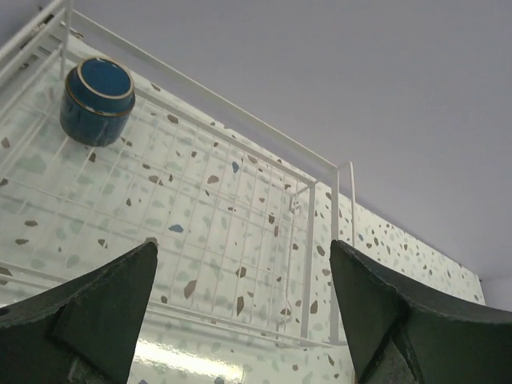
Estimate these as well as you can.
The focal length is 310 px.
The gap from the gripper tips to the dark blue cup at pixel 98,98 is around 23.0cm.
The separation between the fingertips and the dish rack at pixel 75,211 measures 28.5cm.
